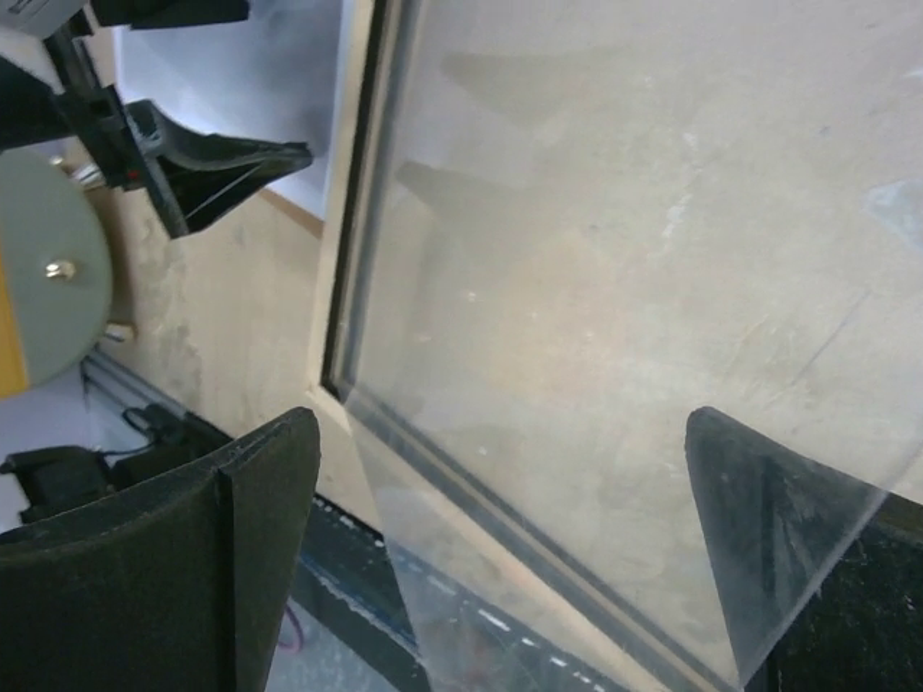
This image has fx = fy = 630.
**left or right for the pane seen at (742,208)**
Right

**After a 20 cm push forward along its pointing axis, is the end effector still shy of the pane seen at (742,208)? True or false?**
False

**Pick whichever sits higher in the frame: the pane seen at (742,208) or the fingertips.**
The pane seen at (742,208)

